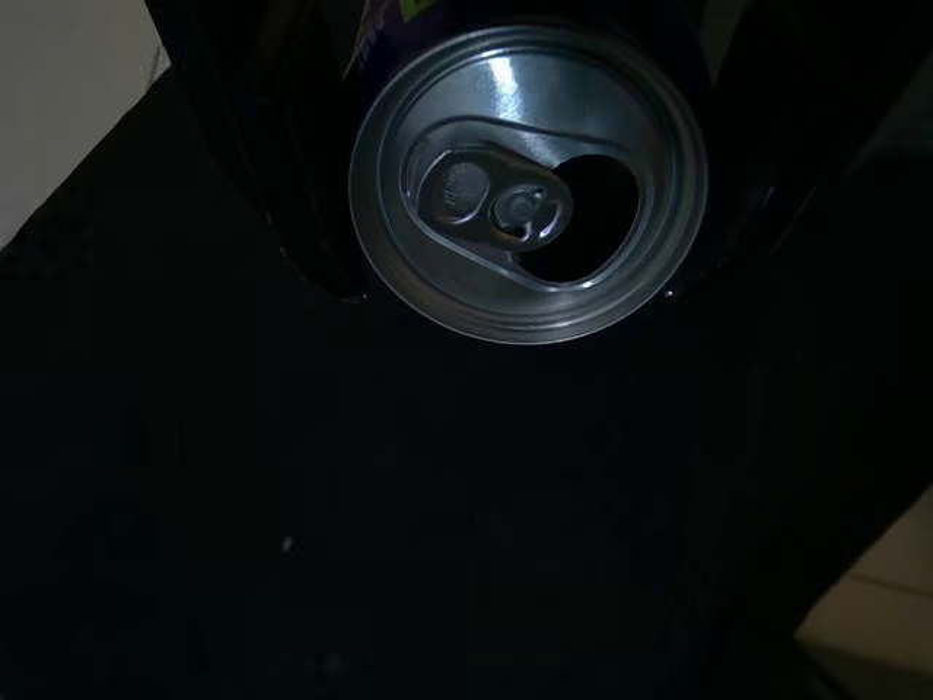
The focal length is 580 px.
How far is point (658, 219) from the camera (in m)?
0.083
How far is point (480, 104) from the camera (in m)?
0.071
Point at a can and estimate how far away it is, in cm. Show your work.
Pixel: (529, 171)
Endpoints: (350, 172), (707, 172)
Apparent size = 707 - 350 = 357 px
Physical size: about 4.8 cm
Depth = focal length * physical size / apparent size = 580 * 4.8 / 357 = 7.8 cm
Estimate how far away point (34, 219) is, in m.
0.700
